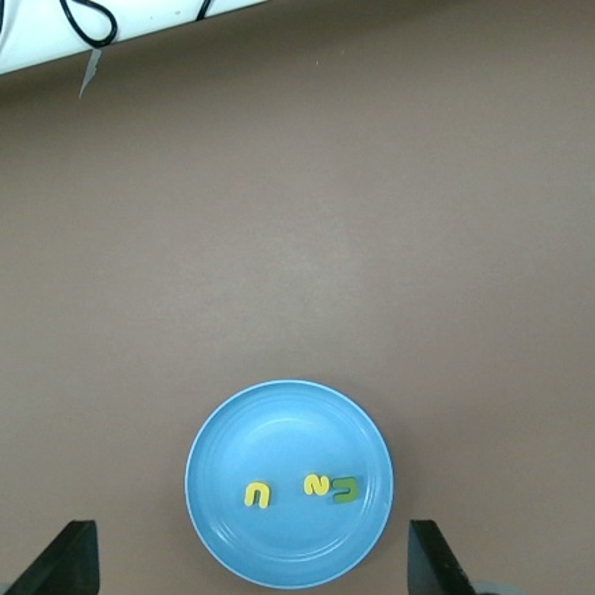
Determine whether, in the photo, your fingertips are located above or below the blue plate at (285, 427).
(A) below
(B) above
(A)
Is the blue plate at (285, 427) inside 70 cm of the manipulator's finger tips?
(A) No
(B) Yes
(B)
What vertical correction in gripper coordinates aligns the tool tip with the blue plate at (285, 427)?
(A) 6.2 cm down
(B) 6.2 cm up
(A)
